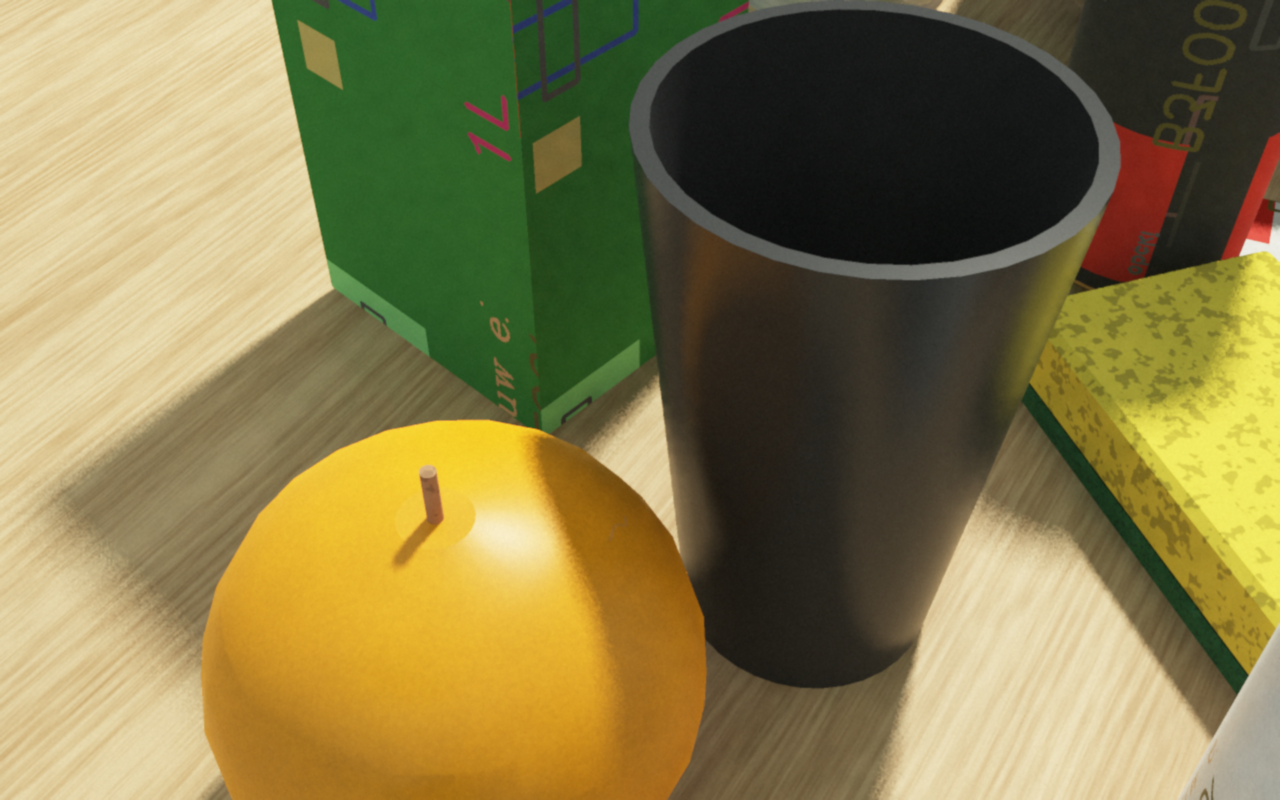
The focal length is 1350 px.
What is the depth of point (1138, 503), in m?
0.28
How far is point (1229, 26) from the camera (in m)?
0.28
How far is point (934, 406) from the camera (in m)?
0.20
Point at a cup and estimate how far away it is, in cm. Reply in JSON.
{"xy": [839, 362], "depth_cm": 18.9}
